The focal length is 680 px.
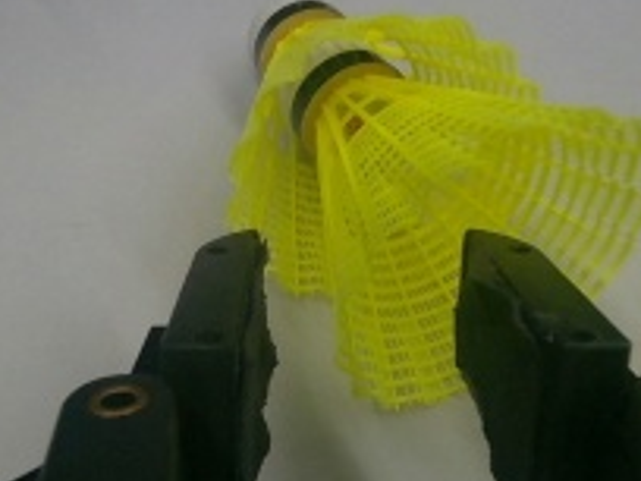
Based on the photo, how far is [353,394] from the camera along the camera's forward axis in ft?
0.45

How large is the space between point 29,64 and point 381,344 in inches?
4.79

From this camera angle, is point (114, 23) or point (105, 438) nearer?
point (105, 438)

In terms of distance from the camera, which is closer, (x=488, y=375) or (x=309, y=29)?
(x=488, y=375)

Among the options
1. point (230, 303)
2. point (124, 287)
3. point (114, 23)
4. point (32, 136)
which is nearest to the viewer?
point (230, 303)

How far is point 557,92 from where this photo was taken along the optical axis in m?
0.20

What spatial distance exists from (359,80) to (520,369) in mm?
81

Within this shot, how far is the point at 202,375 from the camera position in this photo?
0.07m

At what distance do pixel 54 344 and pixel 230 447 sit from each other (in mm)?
76

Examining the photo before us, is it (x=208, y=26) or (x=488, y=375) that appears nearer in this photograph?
(x=488, y=375)

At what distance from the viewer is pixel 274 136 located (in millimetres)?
140

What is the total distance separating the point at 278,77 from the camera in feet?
0.46

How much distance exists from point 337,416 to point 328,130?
5.7 cm

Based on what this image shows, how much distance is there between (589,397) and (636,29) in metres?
0.19

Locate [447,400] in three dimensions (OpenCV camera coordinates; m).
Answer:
(0.025, 0.032, 0.138)

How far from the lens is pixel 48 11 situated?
0.642 ft

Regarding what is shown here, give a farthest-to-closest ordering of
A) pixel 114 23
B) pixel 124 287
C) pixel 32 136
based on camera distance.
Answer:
1. pixel 114 23
2. pixel 32 136
3. pixel 124 287

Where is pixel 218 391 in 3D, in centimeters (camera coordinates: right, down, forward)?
(-1.1, 1.6, 7.2)

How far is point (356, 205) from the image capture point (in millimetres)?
135

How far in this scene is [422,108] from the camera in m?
0.13

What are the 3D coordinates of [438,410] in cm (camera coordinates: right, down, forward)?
(2.3, 3.4, 13.6)

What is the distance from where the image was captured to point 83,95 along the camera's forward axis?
0.18 m

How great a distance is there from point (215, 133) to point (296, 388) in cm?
7.3
